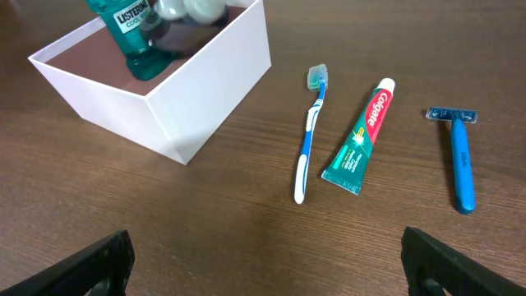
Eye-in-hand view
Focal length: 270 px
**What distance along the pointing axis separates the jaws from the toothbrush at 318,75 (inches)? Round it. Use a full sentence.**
The forward distance from the fingertips along the gripper's axis to the toothbrush at 318,75 is 10 inches.

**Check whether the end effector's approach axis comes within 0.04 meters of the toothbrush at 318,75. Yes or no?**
no

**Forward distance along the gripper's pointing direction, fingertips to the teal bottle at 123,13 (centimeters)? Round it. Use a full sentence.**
The fingertips would draw even with the teal bottle at 123,13 after a forward move of 29 centimeters.

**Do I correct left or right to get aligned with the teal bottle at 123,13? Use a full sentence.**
Relative to the end effector, the teal bottle at 123,13 falls on the left.

